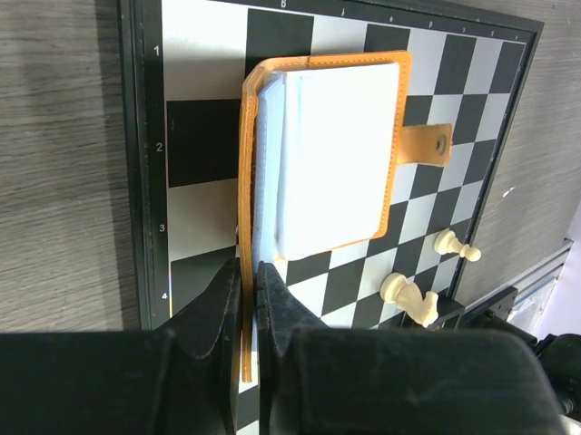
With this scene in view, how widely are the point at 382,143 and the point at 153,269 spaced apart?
0.430 ft

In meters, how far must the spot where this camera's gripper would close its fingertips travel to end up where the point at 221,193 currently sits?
0.044

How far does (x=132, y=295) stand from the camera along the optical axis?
0.191 meters

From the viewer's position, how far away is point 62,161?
147mm

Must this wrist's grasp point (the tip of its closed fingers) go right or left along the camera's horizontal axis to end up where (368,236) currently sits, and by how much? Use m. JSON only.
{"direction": "right", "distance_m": 0.062}

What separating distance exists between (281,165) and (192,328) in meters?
0.105

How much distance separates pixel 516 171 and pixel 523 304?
0.308 meters

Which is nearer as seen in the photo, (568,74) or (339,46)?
(339,46)

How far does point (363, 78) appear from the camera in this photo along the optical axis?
187mm

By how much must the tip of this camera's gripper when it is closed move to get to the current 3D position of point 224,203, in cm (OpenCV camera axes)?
(-1.3, -2.5, 3.4)

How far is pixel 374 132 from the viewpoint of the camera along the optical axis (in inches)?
8.01

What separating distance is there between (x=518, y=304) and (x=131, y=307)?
0.631 m

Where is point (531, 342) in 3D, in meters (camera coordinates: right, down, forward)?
(0.286, 0.149, 0.494)

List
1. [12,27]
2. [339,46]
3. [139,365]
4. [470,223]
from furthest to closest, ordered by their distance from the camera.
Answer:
[470,223] > [339,46] > [12,27] > [139,365]

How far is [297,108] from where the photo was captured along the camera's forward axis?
169 millimetres

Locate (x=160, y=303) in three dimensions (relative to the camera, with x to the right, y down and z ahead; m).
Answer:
(-0.061, 0.040, 0.178)

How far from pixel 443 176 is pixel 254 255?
0.201 metres

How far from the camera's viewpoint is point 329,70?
0.174 meters

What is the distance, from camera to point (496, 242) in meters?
0.486

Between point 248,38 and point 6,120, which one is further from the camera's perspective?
point 248,38

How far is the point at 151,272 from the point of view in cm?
16.8

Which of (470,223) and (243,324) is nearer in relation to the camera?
(243,324)

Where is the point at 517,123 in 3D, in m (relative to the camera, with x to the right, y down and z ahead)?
(0.218, -0.091, 0.399)

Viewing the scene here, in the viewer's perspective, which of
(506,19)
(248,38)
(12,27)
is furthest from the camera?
(506,19)

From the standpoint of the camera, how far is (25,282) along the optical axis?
154 millimetres

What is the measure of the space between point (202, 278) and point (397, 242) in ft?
0.521

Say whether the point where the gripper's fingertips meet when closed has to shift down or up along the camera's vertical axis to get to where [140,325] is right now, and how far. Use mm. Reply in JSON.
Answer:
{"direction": "down", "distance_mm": 34}
